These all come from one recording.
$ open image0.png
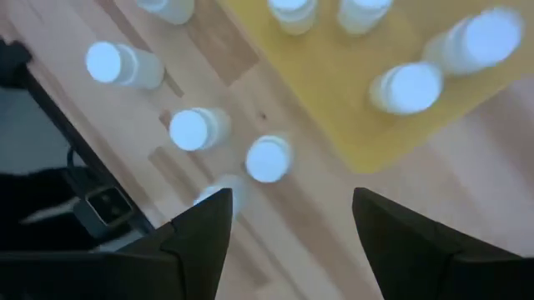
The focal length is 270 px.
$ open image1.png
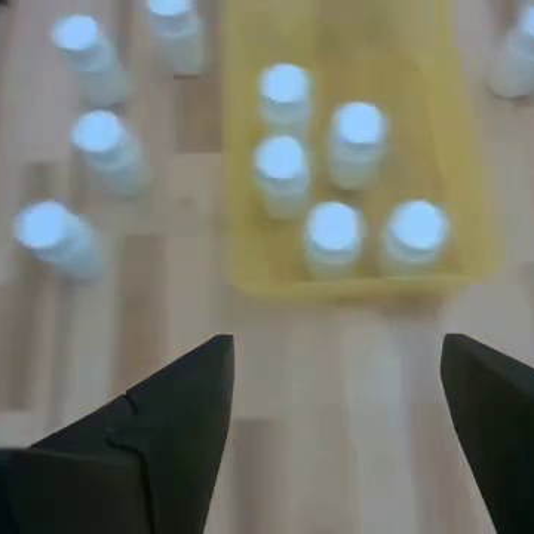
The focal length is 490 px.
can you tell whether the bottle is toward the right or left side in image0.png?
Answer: left
